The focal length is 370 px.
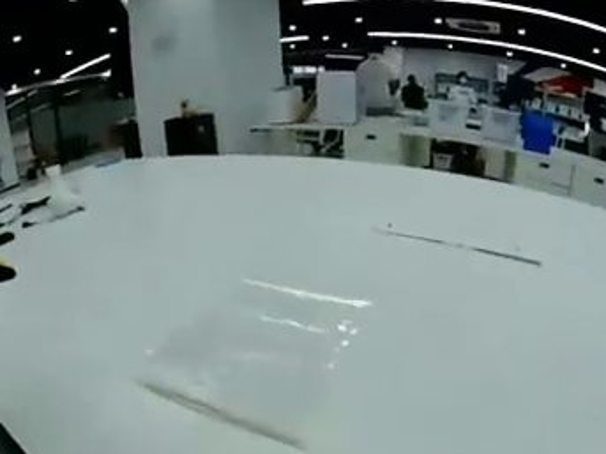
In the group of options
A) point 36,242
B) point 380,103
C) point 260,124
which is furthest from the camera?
point 380,103

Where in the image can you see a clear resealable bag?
[248, 354]

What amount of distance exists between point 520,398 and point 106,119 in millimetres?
6064

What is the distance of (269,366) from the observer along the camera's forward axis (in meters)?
0.323

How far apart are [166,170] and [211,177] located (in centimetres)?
28.6

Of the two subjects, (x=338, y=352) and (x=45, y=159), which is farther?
(x=45, y=159)

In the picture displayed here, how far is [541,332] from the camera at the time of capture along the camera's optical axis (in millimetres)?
353

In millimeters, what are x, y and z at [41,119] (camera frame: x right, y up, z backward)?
(-3965, 1885, -4604)

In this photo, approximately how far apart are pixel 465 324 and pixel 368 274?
15.4 centimetres

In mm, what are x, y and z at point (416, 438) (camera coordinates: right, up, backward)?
(88, -156, -238)

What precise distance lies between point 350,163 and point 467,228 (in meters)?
0.628

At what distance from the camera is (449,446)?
0.228 meters

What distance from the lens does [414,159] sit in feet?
9.354

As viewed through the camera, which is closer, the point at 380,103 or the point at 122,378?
the point at 122,378

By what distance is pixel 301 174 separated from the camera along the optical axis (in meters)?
1.096

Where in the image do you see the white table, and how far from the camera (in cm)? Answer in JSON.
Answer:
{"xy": [566, 371], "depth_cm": 29.1}

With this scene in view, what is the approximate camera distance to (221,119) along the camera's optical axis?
2.688 meters

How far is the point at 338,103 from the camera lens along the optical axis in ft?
8.255

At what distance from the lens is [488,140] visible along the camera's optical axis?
7.648ft
